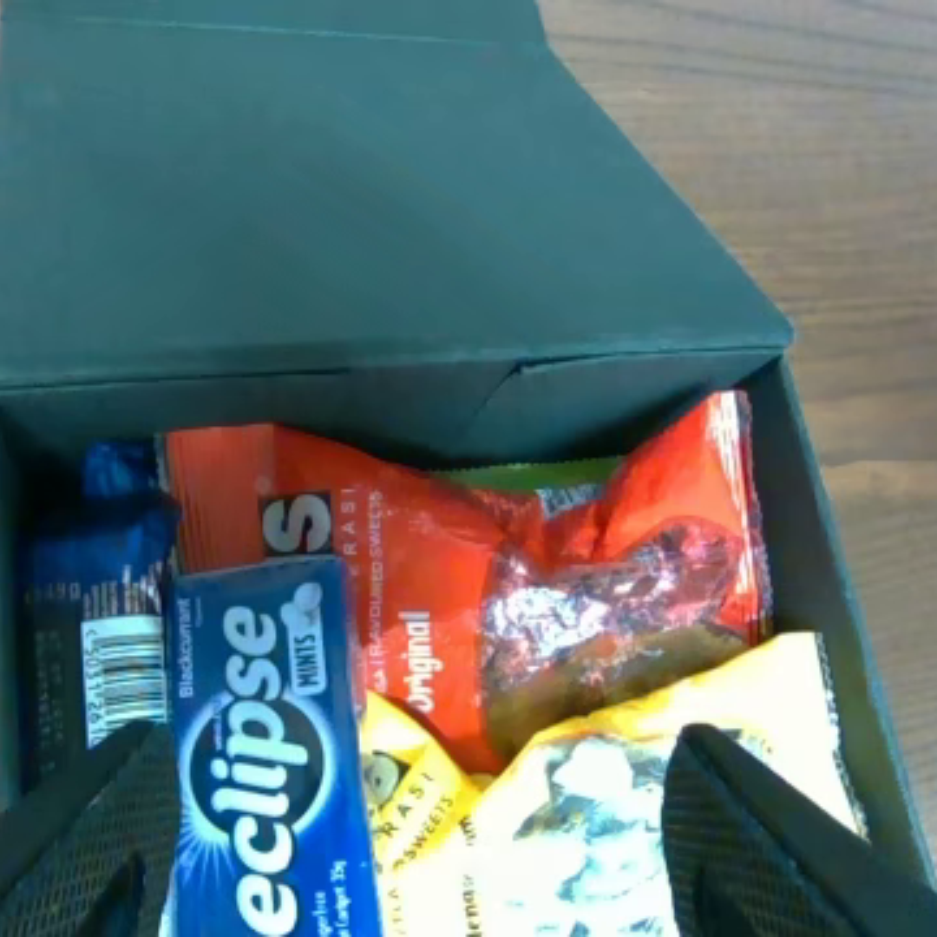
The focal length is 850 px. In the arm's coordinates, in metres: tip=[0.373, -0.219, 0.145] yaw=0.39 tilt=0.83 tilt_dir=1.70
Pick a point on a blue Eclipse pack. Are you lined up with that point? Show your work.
Blue Eclipse pack: at (271, 875)
Where the gripper would land if it went straight down: (307, 766)
Offset right in the image: about -0.005 m
Offset up in the image: about -0.018 m
Image right, in the arm's axes = (cos(yaw), sin(yaw)) = (cos(0.39), sin(0.39)) = (0.925, 0.380)
Image up, in the arm's axes = (-sin(yaw), cos(yaw)) = (-0.380, 0.925)
Move = offset right * image right + offset up * image up = -0.005 * (0.925, 0.380) + (-0.018) * (-0.380, 0.925) = (0.002, -0.019) m
New position = tip + move = (0.373, -0.219) + (0.002, -0.019) = (0.375, -0.238) m
Length of the move = sqrt(0.002^2 + (-0.019)^2) = 0.019 m
Lined up (within 0.02 m)? 0.019 < 0.02, so yes
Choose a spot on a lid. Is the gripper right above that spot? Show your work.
Lid: at (313, 183)
Where the gripper would land if it went straight down: (307, 766)
Offset right in the image: about -0.002 m
Offset up in the image: about 0.151 m
Image right, in the arm's axes = (cos(yaw), sin(yaw)) = (cos(0.39), sin(0.39)) = (0.925, 0.380)
Image up, in the arm's axes = (-sin(yaw), cos(yaw)) = (-0.380, 0.925)
Move = offset right * image right + offset up * image up = -0.002 * (0.925, 0.380) + 0.151 * (-0.380, 0.925) = (-0.059, 0.139) m
New position = tip + move = (0.373, -0.219) + (-0.059, 0.139) = (0.314, -0.080) m
Length of the move = sqrt((-0.059)^2 + 0.139^2) = 0.151 m
Lined up (within 0.02 m)? 0.151 >= 0.02, so no
